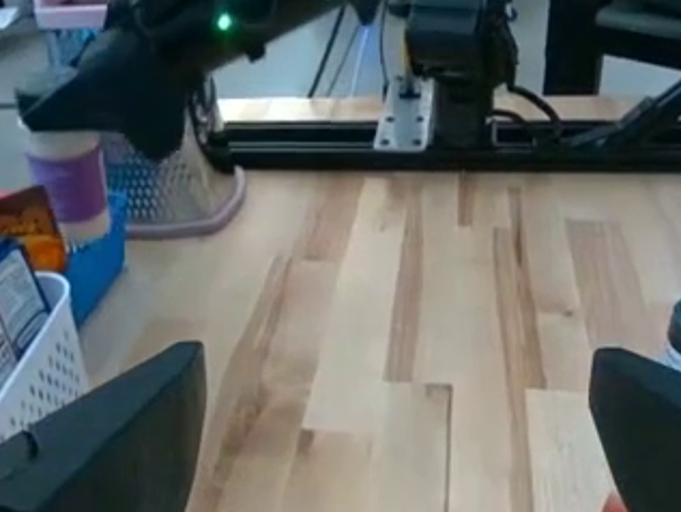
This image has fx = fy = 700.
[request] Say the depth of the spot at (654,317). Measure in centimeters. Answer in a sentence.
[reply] From where the picture was taken, the spot at (654,317) is about 47.3 centimeters away.
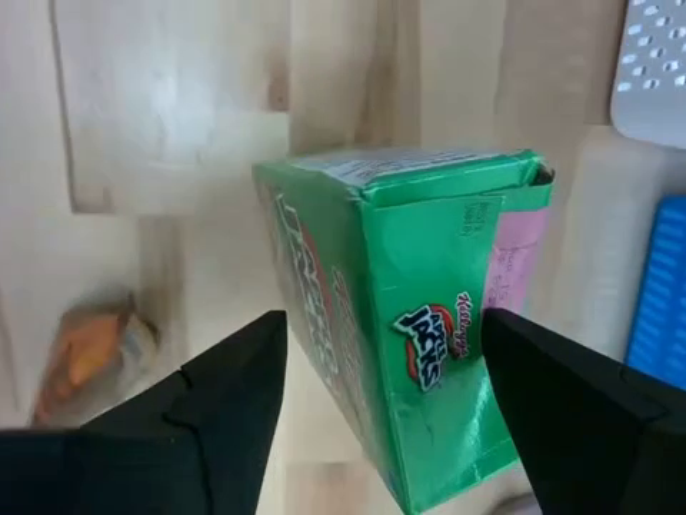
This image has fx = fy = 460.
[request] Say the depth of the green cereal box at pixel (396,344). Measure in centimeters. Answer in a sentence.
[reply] From where the picture was taken, the green cereal box at pixel (396,344) is about 9.2 centimeters away.
